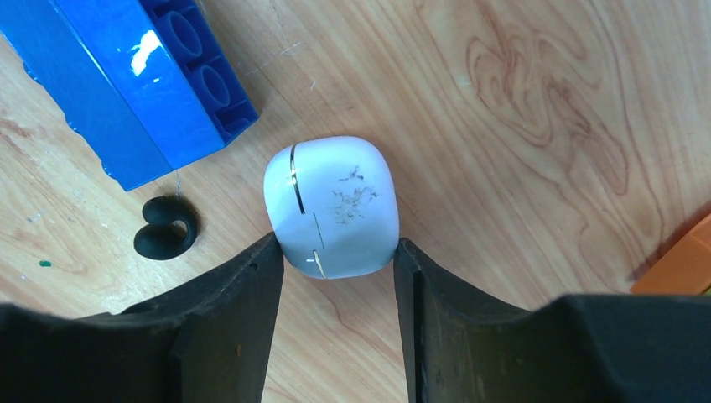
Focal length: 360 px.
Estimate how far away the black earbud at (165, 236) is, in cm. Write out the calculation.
Actual size: about 2.7 cm
Endpoints: (159, 259), (177, 196)
Apparent size = sqrt((177 - 159)^2 + (259 - 196)^2) = 66 px
Distance = focal length * actual size / apparent size = 360 * 2.7 / 66 = 14.7 cm
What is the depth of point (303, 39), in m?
0.118
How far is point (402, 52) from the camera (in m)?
0.118
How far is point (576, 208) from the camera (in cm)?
13.9
